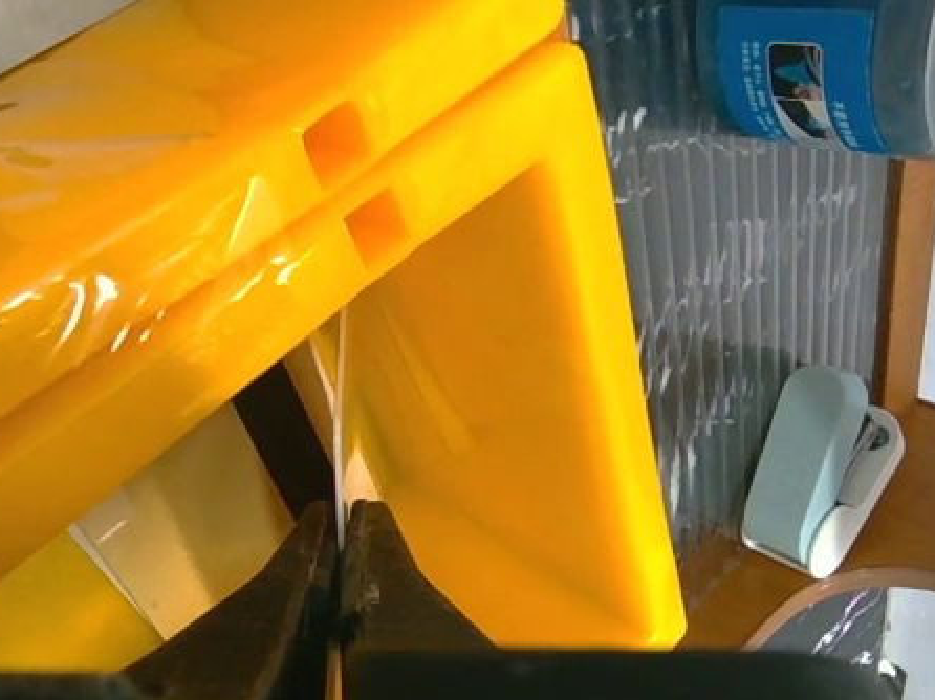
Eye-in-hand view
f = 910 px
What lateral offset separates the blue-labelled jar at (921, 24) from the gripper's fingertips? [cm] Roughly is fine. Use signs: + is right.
11
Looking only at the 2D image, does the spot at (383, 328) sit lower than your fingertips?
no
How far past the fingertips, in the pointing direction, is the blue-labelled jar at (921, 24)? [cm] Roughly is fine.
8
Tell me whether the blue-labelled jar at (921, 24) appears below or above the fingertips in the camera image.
above
